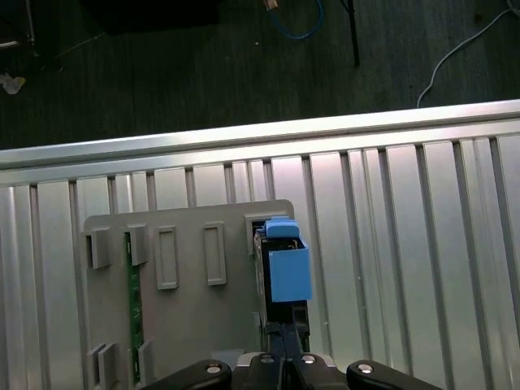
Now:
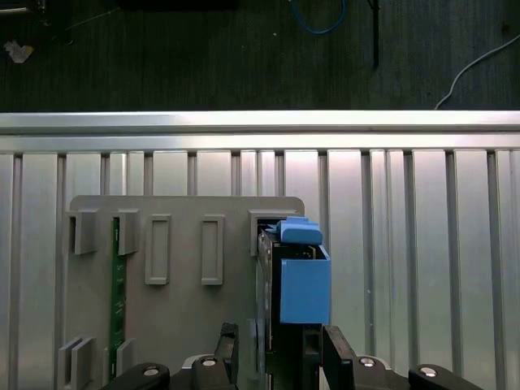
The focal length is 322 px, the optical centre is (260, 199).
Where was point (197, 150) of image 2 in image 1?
[192, 166]
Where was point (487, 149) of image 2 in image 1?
[452, 140]
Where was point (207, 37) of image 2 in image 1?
[192, 53]
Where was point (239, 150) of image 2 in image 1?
[230, 162]
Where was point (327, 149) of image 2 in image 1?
[309, 154]
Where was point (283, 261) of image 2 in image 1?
[270, 253]
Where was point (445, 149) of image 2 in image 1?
[415, 144]
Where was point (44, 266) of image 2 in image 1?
[65, 283]
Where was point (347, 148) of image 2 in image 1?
[327, 151]
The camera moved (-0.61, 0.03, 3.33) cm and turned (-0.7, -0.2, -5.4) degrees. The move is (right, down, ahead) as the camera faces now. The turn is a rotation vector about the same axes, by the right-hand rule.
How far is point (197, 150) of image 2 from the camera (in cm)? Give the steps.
Match in image 1: (192, 166)
Lens distortion: small
Corrected for the turn = (192, 166) rotated by (0.7, 0.2, 5.4) degrees = (197, 156)
Disparity in y = 156 − 150 = 6 px, too small to triangulate
Depth ≈ 29.4 cm
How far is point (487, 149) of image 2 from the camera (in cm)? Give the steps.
Match in image 1: (452, 140)
Lens distortion: small
Corrected for the turn = (452, 140) rotated by (0.7, 0.2, 5.4) degrees = (459, 154)
Disparity in x = 459 − 487 = -28 px
Pixels from centre = 459 − 260 = 199 px
Depth = (focal length × move right − pixels from centre × move ahead) / disparity = (322 × (-0.61) − 199 × 3.33) / (-28) = (-196.42 − 662.67) / (-28) = -859.09 / (-28) = 30.7 cm
